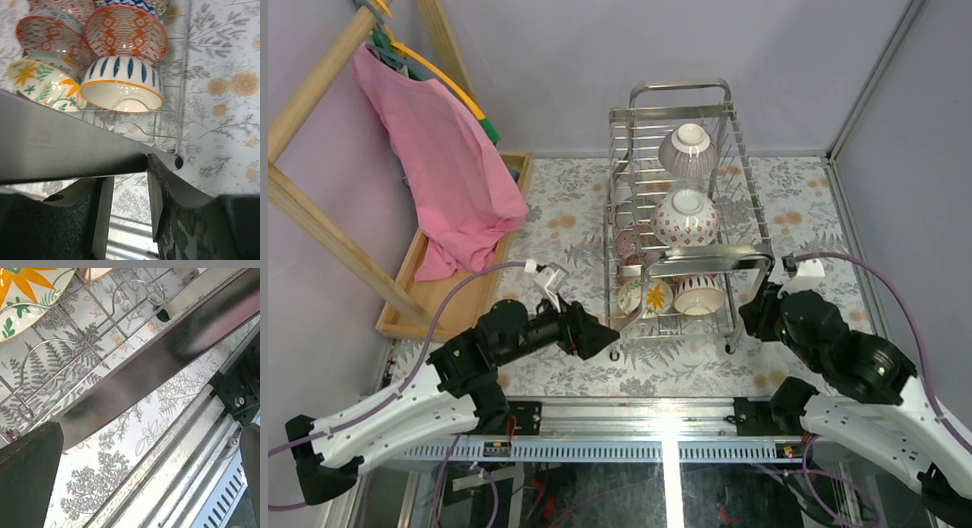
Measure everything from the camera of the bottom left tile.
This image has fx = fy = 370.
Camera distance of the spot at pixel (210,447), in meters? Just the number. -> 0.444
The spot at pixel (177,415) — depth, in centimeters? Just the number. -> 43.0
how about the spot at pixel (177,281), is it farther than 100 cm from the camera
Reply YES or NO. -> NO.
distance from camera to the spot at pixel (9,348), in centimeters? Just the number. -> 34.1
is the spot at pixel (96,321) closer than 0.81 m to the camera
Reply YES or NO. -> YES.
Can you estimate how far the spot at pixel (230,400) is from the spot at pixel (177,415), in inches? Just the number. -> 3.5
